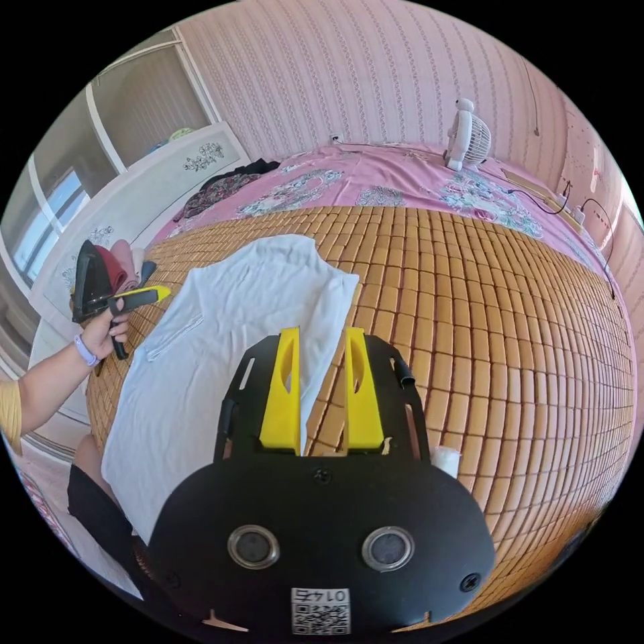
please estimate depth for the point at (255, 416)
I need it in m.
0.064 metres
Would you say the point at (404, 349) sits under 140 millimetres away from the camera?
no
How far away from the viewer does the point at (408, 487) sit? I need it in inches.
1.5 inches
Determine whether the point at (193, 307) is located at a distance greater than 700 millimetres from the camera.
no
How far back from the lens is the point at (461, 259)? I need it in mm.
220 millimetres
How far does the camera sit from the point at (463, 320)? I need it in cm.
17.8 centimetres
